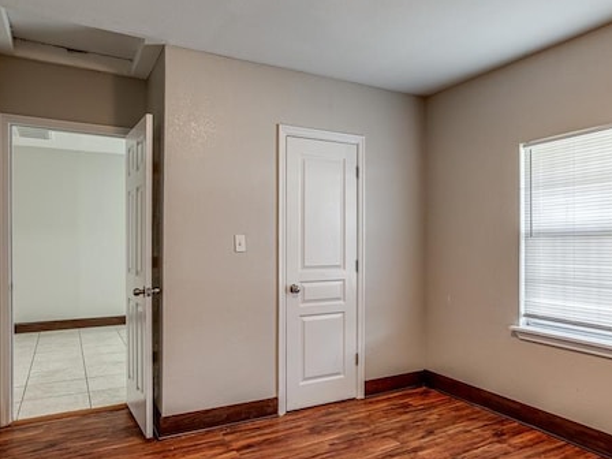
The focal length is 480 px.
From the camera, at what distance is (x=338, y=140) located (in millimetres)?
3768

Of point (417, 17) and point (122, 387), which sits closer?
point (417, 17)

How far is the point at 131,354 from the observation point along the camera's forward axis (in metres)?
3.55

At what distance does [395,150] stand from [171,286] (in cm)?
212

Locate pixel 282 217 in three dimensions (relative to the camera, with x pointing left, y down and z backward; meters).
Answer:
(0.17, -0.08, -3.52)

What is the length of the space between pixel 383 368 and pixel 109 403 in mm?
2191

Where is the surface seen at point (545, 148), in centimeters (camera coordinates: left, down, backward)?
(-162, -55, -310)

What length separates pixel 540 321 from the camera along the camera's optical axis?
3114 millimetres

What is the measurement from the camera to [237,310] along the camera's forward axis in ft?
11.0

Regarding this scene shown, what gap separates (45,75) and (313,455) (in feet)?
10.4

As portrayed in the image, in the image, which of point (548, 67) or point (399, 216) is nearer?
point (548, 67)

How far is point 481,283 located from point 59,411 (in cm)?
331

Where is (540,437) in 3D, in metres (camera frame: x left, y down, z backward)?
(-1.51, 1.34, -2.90)

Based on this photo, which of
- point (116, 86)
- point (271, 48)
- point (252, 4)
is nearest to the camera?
point (252, 4)

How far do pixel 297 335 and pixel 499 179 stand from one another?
1897mm

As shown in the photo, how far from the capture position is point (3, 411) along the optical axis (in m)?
3.39

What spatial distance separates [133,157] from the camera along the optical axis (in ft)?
11.5

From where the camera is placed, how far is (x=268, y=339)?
3466mm

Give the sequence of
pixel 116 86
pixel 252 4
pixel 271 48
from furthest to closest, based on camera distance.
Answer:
pixel 116 86 > pixel 271 48 > pixel 252 4

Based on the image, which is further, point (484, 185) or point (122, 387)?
point (122, 387)

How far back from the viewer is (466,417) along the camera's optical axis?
10.8 feet

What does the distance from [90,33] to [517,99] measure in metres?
2.87

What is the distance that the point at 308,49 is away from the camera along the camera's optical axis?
126 inches
